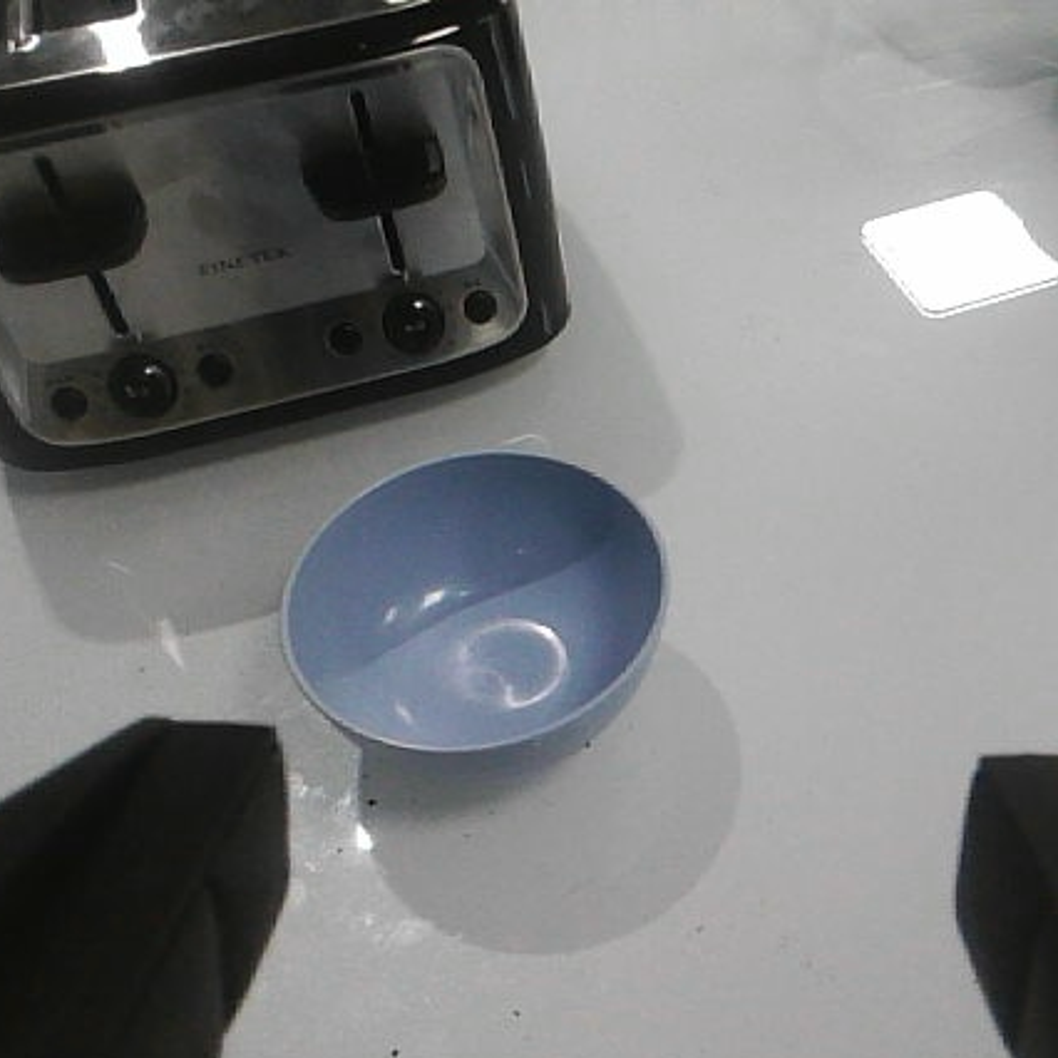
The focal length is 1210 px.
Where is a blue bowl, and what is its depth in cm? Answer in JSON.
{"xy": [473, 609], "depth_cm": 47.5}
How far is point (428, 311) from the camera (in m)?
0.531
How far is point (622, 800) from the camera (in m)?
0.426
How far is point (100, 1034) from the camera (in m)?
0.074
